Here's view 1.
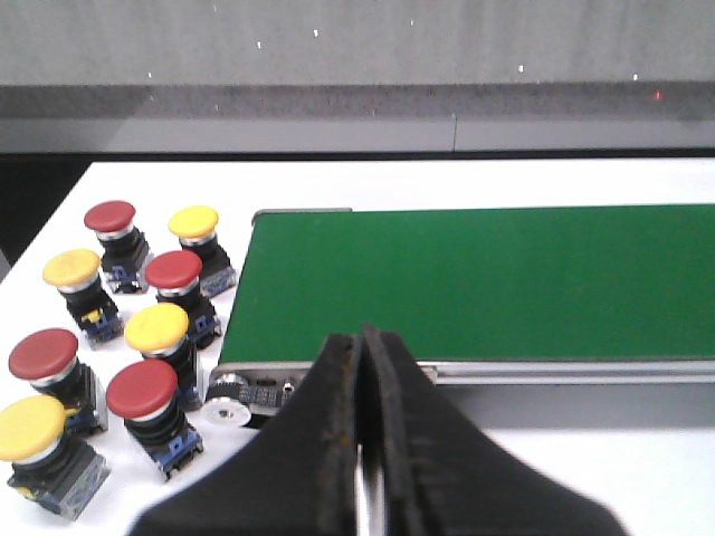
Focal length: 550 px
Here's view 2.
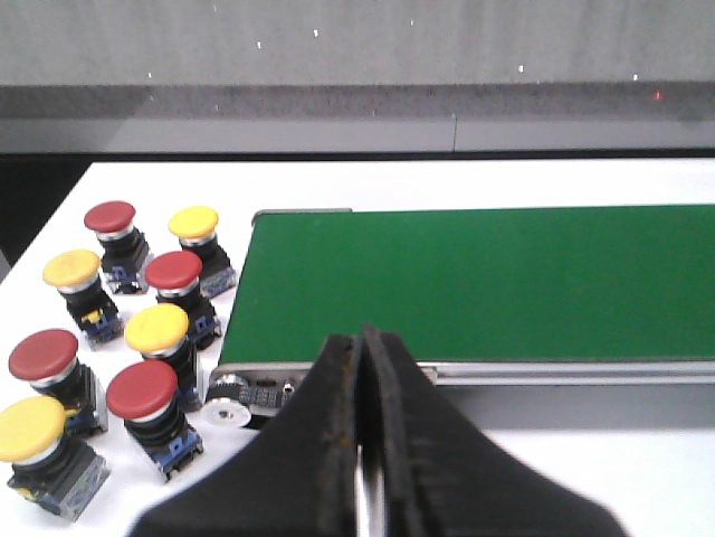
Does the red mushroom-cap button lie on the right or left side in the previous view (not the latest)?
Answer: left
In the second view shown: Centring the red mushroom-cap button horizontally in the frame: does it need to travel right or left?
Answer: right
